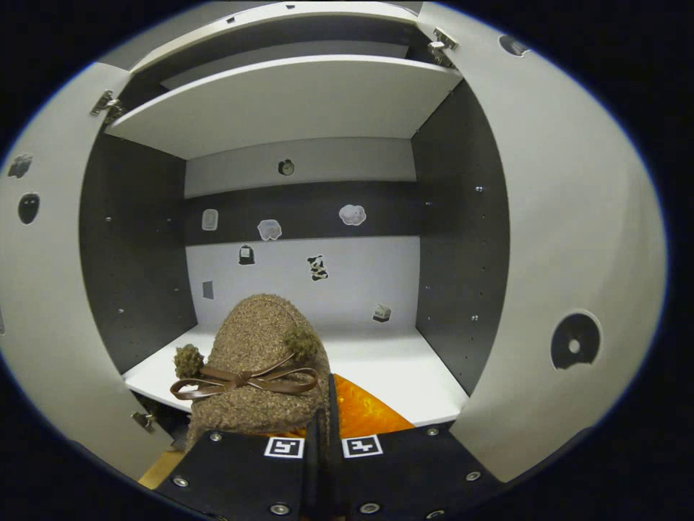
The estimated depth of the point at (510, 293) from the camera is 6.1 inches.
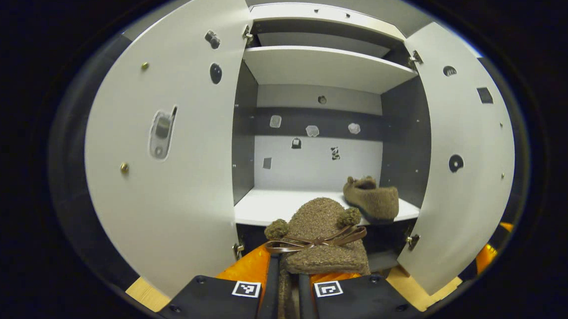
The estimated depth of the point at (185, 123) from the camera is 6.0 inches.
